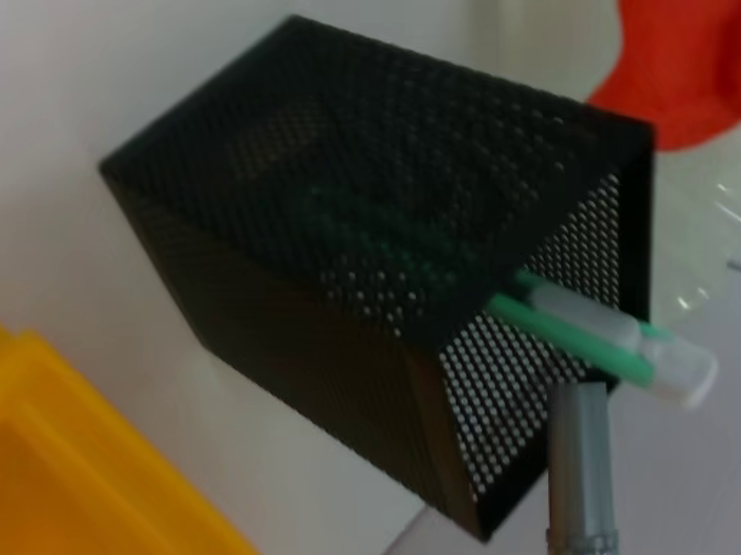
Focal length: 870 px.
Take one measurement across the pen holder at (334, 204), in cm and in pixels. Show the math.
True span ~ 9.9 cm
Edges: (270, 391), (490, 78)
Span in pixels = sqrt((490 - 270)**2 + (391 - 78)**2) = 383 px
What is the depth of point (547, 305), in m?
0.220
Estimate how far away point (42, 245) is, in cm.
21.2
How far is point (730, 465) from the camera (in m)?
0.385
